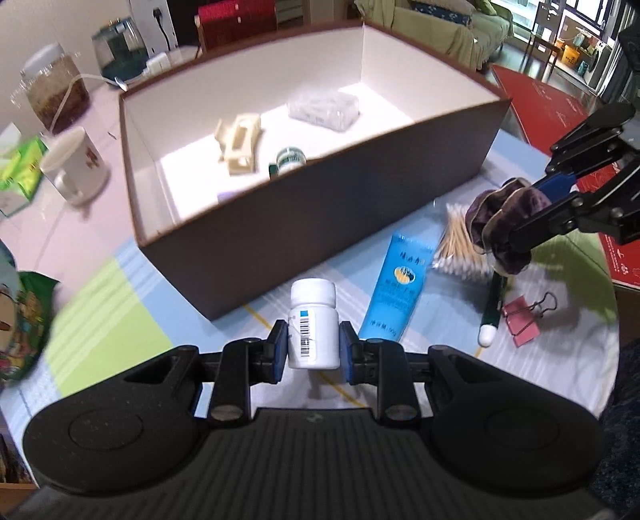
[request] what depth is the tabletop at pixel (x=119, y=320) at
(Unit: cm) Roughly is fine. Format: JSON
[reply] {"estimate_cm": 24}
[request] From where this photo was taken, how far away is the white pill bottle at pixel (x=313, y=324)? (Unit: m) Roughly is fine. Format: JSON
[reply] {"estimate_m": 0.14}
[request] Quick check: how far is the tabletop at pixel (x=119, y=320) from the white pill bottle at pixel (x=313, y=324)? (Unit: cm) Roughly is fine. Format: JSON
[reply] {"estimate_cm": 21}
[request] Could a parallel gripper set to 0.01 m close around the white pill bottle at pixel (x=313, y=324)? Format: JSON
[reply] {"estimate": false}
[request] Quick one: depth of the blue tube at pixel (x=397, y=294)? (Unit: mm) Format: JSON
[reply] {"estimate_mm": 228}
